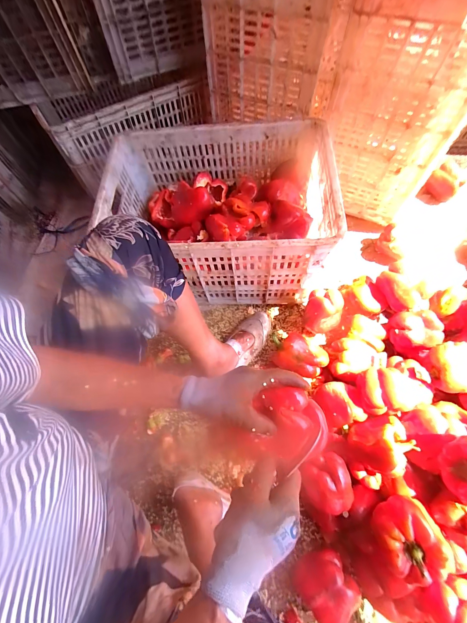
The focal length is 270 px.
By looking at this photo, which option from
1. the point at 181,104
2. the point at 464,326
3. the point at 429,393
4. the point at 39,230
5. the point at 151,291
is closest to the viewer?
the point at 151,291

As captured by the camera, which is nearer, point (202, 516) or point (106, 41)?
point (202, 516)

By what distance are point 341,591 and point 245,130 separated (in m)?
0.96

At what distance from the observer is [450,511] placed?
456 mm

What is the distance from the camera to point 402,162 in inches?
27.13

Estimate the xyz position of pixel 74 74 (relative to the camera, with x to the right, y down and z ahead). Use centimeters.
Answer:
(-43.3, -64.3, 70.8)

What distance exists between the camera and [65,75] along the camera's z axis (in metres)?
0.70

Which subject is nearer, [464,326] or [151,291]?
[151,291]

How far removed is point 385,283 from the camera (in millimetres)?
644

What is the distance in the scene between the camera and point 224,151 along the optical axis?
68.9 centimetres

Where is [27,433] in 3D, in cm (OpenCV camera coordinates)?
(-18.2, 10.7, 23.1)

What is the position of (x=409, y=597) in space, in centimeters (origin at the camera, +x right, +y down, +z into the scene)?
(30.4, 49.7, 47.6)

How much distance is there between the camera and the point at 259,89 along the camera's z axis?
0.68m

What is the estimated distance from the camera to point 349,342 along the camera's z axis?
64.2 cm

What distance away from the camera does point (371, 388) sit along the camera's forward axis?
21.87 inches

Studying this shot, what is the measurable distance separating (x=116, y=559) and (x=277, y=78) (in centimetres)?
93.9

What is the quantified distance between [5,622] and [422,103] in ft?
3.11

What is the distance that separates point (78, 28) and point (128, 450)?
1.12m

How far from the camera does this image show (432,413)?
1.810 feet

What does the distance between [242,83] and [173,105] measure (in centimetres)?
28.8

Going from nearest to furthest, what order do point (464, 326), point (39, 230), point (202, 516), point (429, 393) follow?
point (202, 516) < point (429, 393) < point (464, 326) < point (39, 230)

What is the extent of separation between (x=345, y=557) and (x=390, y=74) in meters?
0.99

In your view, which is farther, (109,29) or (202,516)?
(109,29)
